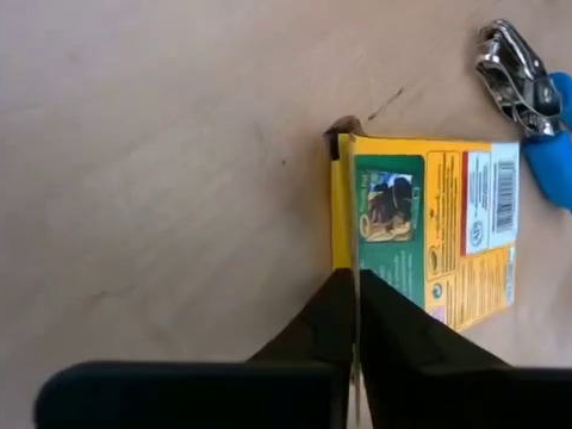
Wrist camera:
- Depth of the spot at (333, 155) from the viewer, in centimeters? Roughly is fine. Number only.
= 11
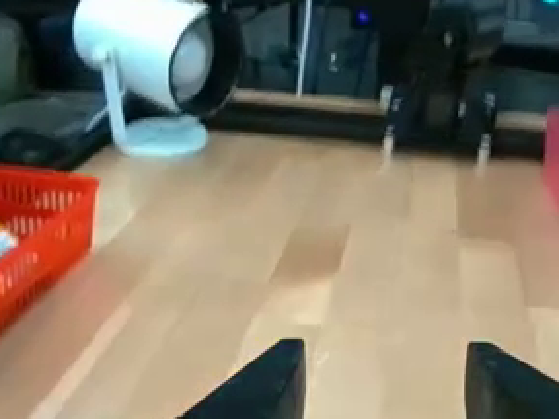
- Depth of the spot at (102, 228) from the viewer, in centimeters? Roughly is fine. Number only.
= 55
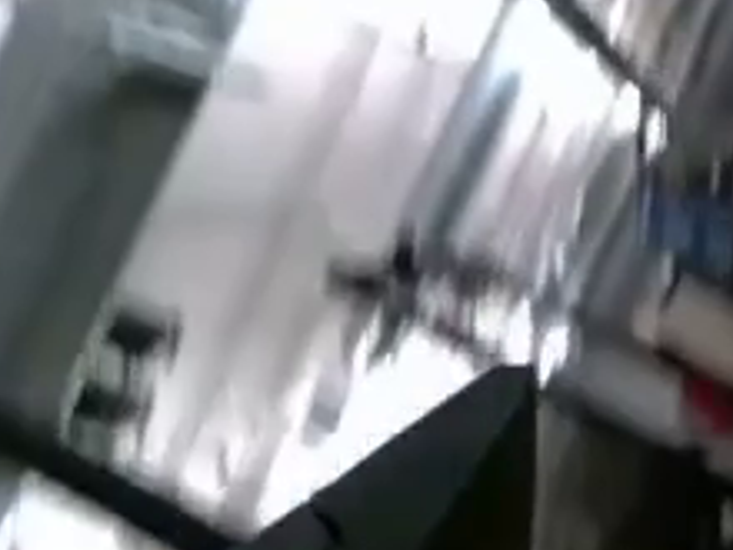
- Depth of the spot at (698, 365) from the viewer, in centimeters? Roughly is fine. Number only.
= 287
